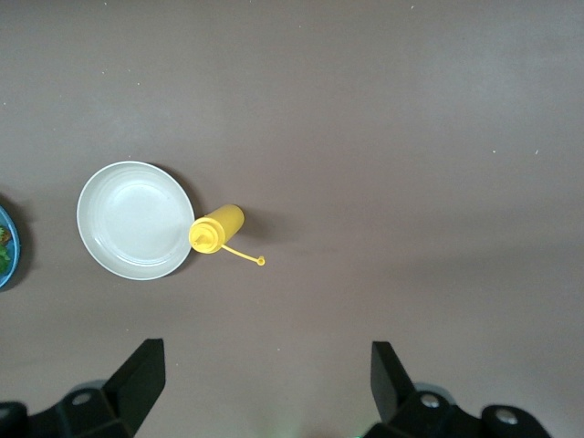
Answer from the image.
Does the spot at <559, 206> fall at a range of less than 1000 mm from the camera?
Yes
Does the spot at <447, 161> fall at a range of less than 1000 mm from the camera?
Yes
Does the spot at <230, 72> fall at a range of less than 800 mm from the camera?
Yes
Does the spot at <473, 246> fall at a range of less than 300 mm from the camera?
No
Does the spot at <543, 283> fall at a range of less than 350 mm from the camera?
No
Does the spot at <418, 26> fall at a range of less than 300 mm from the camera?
No
